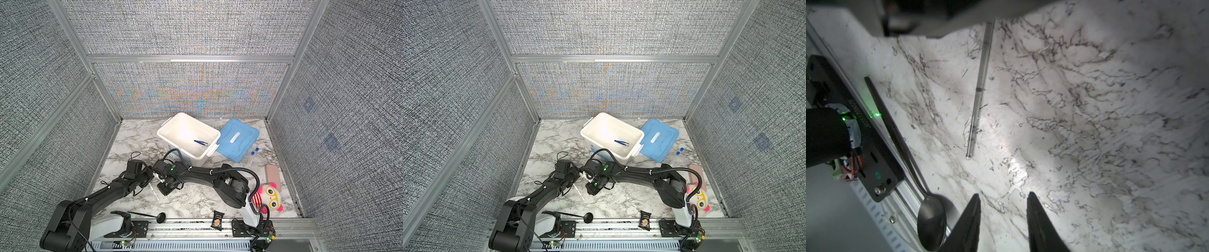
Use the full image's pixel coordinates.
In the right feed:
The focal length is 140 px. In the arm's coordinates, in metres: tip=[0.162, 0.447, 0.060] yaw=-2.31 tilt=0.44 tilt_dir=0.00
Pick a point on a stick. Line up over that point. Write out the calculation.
Stick: pixel (980, 87)
Where the gripper would land: (1014, 169)
Error right in the image ≈ -0.033 m
Error up in the image ≈ 0.074 m
Image right, in the arm's axes = (cos(yaw), sin(yaw)) = (cos(-2.31), sin(-2.31)) = (-0.674, -0.739)
Image up, in the arm's axes = (-sin(yaw), cos(yaw)) = (0.739, -0.674)
Move = error right × image right + error up × image up = -0.033 × (-0.674, -0.739) + 0.074 × (0.739, -0.674) = (0.077, -0.025) m
Target = tip + move = (0.162, 0.447) + (0.077, -0.025) = (0.239, 0.422) m
Distance to move = √(0.077² + (-0.025)²) = 0.081 m
Lined up already (within 0.02 m)? 0.081 ≥ 0.02, so no
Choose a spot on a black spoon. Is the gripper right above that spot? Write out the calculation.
Black spoon: pixel (931, 220)
Where the gripper would land: (1014, 169)
Error right in the image ≈ -0.096 m
Error up in the image ≈ -0.068 m
Image right, in the arm's axes = (cos(yaw), sin(yaw)) = (cos(-2.31), sin(-2.31)) = (-0.674, -0.739)
Image up, in the arm's axes = (-sin(yaw), cos(yaw)) = (0.739, -0.674)
Move = error right × image right + error up × image up = -0.096 × (-0.674, -0.739) + (-0.068) × (0.739, -0.674) = (0.014, 0.117) m
Target = tip + move = (0.162, 0.447) + (0.014, 0.117) = (0.176, 0.564) m
Distance to move = √(0.014² + 0.117²) = 0.118 m
Lined up (within 0.02 m)? 0.118 ≥ 0.02, so no
